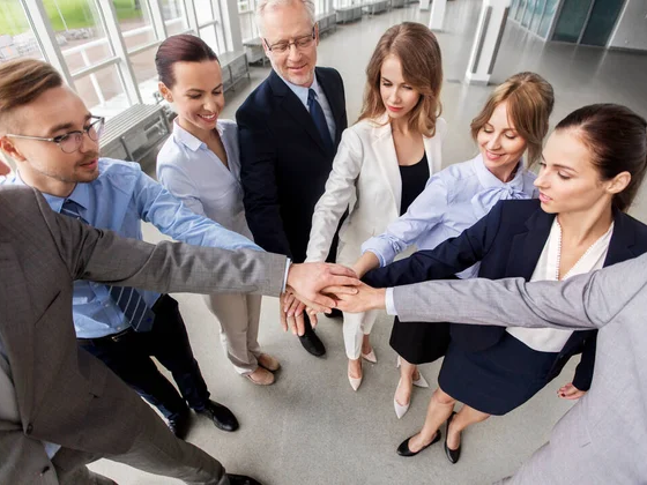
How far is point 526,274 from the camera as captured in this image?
109 centimetres

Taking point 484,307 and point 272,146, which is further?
point 272,146

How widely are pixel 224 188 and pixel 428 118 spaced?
100 cm

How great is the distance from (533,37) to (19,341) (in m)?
16.6

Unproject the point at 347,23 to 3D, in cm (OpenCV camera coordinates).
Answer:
(102, -930, 1429)

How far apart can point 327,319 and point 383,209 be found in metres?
1.11

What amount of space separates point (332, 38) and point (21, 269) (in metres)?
12.9

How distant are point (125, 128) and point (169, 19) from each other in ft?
10.3

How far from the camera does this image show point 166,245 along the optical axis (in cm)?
111

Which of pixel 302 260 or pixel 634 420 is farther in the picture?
pixel 302 260

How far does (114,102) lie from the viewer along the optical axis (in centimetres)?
515

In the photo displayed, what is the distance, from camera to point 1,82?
868 mm

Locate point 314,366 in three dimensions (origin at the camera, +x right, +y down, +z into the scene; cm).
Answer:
(-5, 80, 216)

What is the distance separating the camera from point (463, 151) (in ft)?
14.6

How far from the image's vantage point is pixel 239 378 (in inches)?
82.8

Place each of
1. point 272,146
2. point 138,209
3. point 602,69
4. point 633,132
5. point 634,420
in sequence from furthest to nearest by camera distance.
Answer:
point 602,69 → point 272,146 → point 138,209 → point 633,132 → point 634,420

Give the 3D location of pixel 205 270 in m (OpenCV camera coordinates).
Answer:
(-0.39, 0.09, 1.12)

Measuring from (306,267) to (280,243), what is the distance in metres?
0.34

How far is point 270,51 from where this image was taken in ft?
4.79

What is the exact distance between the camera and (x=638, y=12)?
33.2 feet

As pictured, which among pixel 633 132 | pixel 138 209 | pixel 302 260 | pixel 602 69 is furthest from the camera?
pixel 602 69

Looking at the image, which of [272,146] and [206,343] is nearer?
[272,146]

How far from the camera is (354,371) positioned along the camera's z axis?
6.62ft
